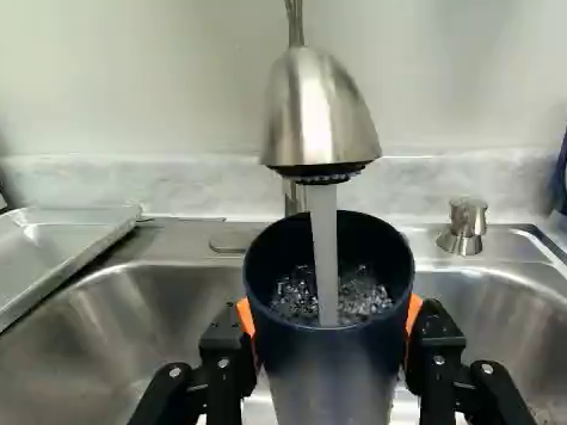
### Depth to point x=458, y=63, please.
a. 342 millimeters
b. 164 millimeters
a

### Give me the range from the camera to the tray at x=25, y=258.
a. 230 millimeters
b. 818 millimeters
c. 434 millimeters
c

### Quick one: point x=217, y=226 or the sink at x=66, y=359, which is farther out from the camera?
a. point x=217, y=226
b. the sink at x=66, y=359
a

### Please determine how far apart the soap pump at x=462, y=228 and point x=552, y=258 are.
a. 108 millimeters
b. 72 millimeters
a

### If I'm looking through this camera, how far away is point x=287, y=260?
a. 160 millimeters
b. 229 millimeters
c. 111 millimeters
a

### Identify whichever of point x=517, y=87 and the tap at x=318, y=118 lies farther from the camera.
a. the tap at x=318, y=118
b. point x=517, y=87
b

